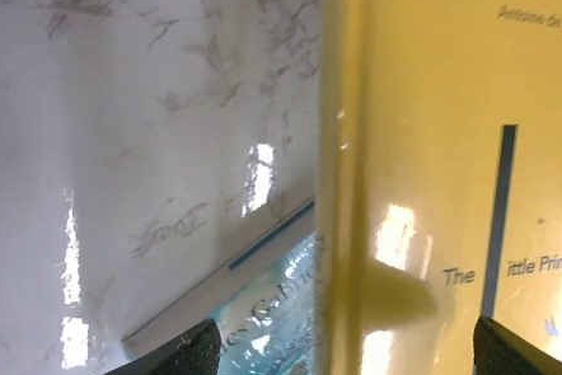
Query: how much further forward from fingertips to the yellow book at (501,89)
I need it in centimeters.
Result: 5.1
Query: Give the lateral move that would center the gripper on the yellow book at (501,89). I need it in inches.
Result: right 1.8
